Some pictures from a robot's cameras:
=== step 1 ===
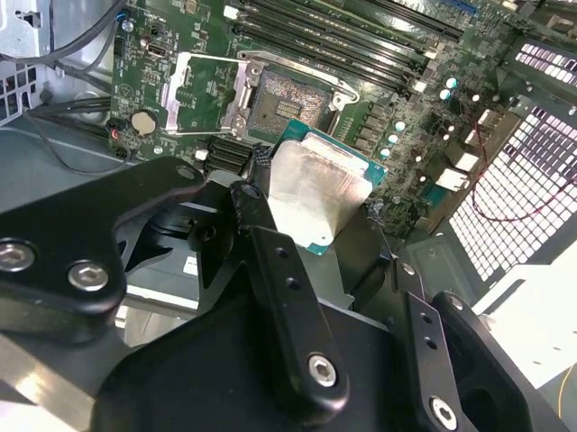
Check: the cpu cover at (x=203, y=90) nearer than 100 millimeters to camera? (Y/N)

N

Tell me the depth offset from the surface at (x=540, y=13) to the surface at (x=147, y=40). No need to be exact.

approx. 58 millimeters

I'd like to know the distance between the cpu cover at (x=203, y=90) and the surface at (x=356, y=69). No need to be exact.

approx. 124 millimeters

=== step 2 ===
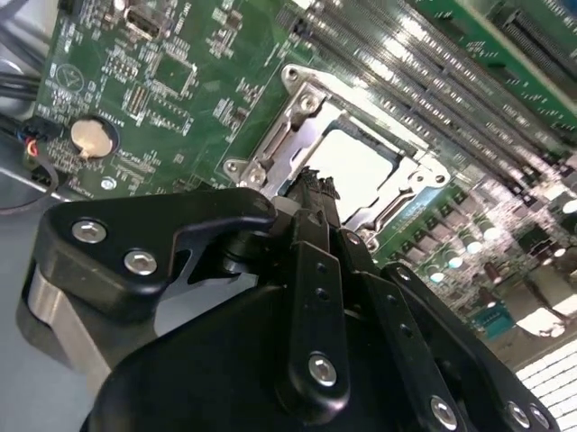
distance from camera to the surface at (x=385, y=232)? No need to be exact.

approx. 208 millimeters

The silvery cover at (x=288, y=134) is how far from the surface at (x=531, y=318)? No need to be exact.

approx. 175 millimeters

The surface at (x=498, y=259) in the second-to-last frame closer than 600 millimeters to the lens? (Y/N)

Y

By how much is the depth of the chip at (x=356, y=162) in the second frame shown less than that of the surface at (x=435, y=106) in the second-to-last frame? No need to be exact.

118 millimeters

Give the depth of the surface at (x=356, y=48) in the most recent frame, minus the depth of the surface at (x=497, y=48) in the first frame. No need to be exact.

-116 millimeters

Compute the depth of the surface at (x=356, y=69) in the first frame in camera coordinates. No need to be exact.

approx. 278 millimeters

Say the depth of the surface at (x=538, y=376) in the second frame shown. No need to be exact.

approx. 209 millimeters

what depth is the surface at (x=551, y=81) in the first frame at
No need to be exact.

approx. 218 millimeters

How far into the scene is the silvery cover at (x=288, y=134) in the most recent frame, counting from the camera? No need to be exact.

approx. 170 millimeters

